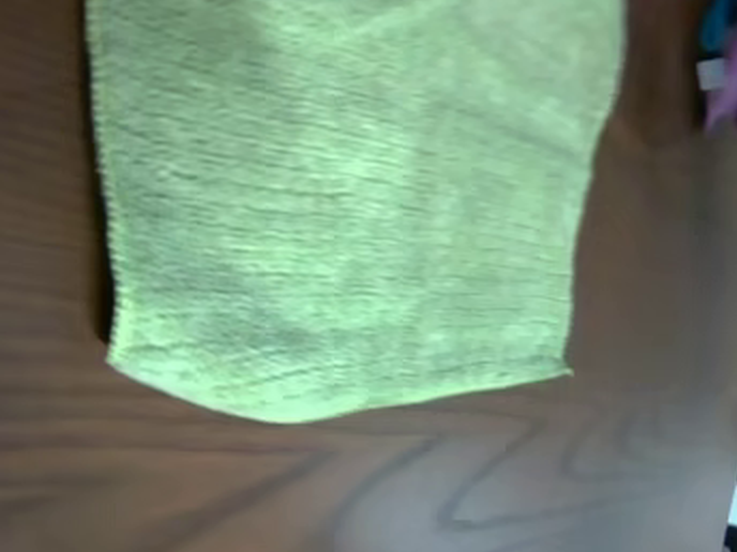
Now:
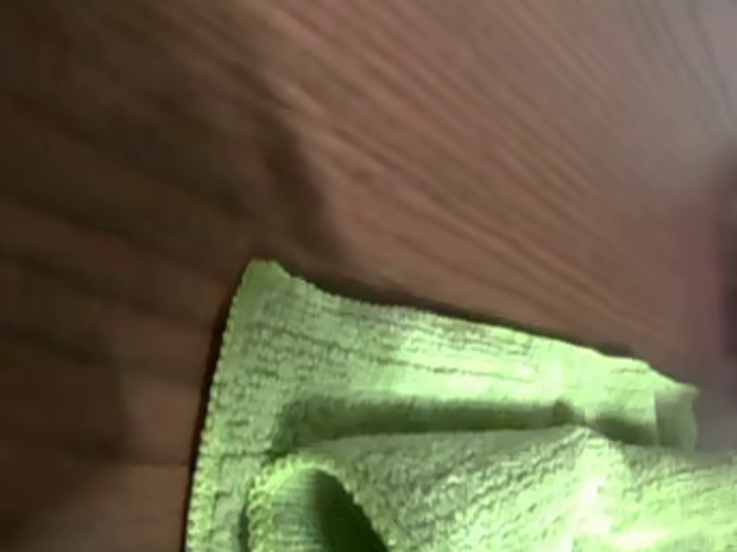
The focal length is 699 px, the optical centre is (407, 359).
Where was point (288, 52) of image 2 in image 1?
out of view
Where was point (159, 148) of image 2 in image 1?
out of view
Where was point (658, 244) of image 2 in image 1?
out of view
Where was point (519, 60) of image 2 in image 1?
out of view
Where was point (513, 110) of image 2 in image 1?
out of view
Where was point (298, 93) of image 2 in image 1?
out of view
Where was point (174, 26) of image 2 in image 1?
out of view
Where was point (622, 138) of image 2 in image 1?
out of view
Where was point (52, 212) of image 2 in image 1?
out of view
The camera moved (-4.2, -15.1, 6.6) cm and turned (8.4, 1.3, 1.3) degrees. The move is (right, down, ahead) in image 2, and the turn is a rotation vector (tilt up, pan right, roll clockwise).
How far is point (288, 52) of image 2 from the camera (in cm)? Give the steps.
Same point in image 1: out of view, so can't triangulate
Depth by eye ≈ 13.4 cm
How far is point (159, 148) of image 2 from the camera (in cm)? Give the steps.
Same point in image 1: out of view, so can't triangulate
Depth by eye ≈ 11.4 cm
